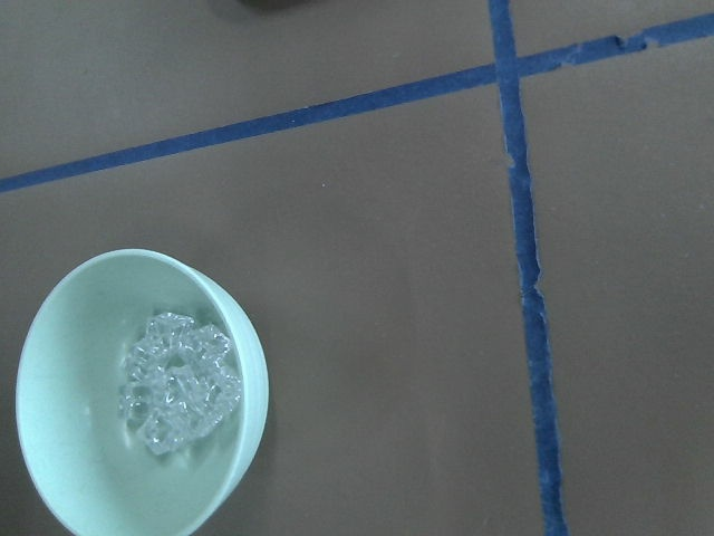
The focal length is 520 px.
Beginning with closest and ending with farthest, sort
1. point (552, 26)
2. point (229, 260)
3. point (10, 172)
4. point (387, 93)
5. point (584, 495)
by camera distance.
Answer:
point (584, 495) < point (552, 26) < point (387, 93) < point (229, 260) < point (10, 172)

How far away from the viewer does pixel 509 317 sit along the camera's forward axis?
23.6 cm

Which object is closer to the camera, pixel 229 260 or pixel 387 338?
pixel 387 338

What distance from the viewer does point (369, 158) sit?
0.878ft

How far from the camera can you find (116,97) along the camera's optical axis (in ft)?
1.09

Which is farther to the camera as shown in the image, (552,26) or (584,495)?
(552,26)

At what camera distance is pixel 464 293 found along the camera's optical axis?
0.24 metres

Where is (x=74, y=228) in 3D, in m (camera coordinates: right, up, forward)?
(-0.185, 0.025, 0.336)

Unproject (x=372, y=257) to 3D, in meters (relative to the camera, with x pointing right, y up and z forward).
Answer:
(0.007, 0.005, 0.262)

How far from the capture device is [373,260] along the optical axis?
0.858ft

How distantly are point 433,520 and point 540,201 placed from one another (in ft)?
0.51

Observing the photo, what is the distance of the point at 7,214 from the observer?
359mm

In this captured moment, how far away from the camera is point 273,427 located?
27.2 cm

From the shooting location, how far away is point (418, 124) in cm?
26.0

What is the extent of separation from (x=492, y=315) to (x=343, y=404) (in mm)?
87

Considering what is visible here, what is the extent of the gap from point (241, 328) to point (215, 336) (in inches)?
1.90

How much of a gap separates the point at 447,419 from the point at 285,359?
0.09 metres

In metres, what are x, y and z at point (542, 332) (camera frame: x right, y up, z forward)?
(0.082, -0.029, 0.230)

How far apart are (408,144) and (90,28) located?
9.67 inches

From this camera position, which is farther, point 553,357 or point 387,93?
point 387,93

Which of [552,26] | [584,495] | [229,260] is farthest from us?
[229,260]

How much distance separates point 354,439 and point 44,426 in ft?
0.53

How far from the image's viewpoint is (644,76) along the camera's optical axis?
8.89 inches
